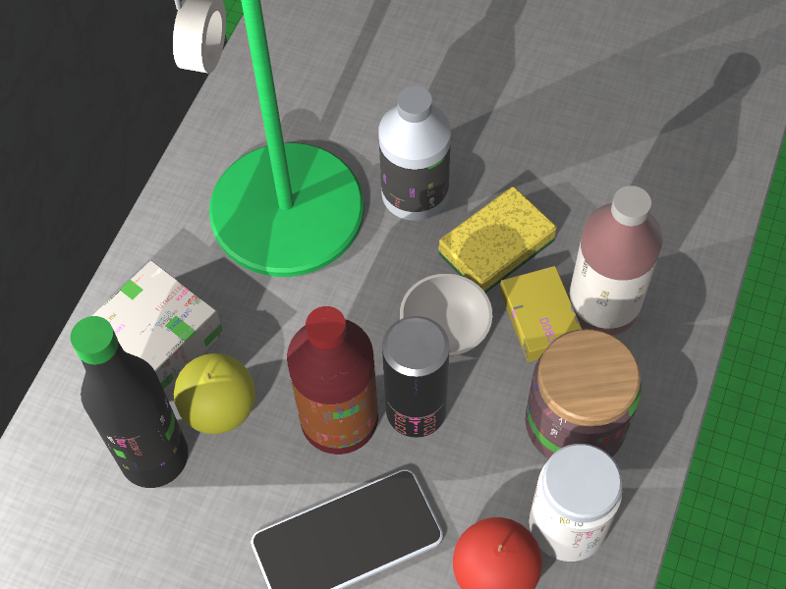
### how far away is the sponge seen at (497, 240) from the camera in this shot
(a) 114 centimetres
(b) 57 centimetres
(a) 114 centimetres

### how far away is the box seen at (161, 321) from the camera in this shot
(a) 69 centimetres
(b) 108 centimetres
(b) 108 centimetres

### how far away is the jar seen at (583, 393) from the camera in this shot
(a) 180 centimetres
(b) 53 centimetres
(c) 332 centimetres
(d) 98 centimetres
(d) 98 centimetres

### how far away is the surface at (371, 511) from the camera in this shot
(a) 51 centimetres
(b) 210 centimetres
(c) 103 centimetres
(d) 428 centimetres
(c) 103 centimetres

